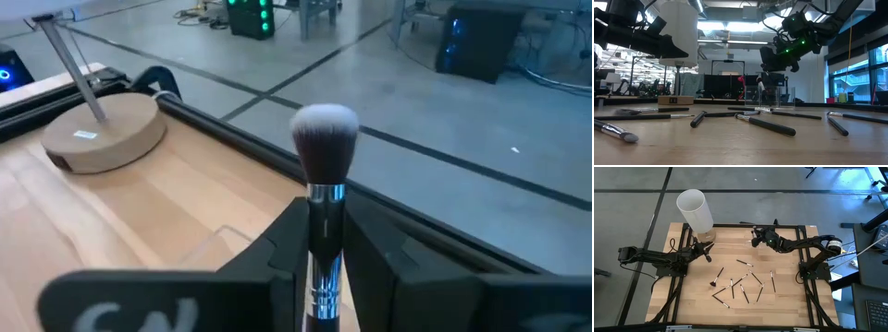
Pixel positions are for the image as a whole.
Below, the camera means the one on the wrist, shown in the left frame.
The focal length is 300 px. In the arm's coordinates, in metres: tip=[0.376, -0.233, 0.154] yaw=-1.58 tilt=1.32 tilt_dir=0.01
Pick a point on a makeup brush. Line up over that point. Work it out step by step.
Makeup brush: at (323, 138)
Going straight down, the gripper lands at: (323, 215)
Gap right in the image: about 0.000 m
Gap up in the image: about -0.001 m
Image right, in the arm's axes = (cos(yaw), sin(yaw)) = (cos(-1.58), sin(-1.58)) = (-0.009, -1.000)
Image up, in the arm's axes = (-sin(yaw), cos(yaw)) = (1.000, -0.009)
Move = gap right * image right + gap up * image up = 0.000 * (-0.009, -1.000) + (-0.001) * (1.000, -0.009) = (-0.001, 0.000) m
Target = tip + move = (0.376, -0.233) + (-0.001, 0.000) = (0.375, -0.233) m
Distance to move = sqrt((-0.001)^2 + 0.000^2) = 0.001 m
Lined up before the move (within 0.02 m)? 0.001 < 0.02, so yes
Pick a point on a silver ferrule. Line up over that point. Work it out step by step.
Silver ferrule: at (326, 199)
Going straight down, the gripper lands at: (323, 215)
Gap right in the image: about 0.000 m
Gap up in the image: about -0.008 m (measured in the arm's xy plane; from this camera angle, the point appears above the landing spot)
Image right, in the arm's axes = (cos(yaw), sin(yaw)) = (cos(-1.58), sin(-1.58)) = (-0.009, -1.000)
Image up, in the arm's axes = (-sin(yaw), cos(yaw)) = (1.000, -0.009)
Move = gap right * image right + gap up * image up = 0.000 * (-0.009, -1.000) + (-0.008) * (1.000, -0.009) = (-0.008, 0.000) m
Target = tip + move = (0.376, -0.233) + (-0.008, 0.000) = (0.368, -0.233) m
Distance to move = sqrt((-0.008)^2 + 0.000^2) = 0.008 m
Lined up before the move (within 0.02 m)? 0.008 < 0.02, so yes
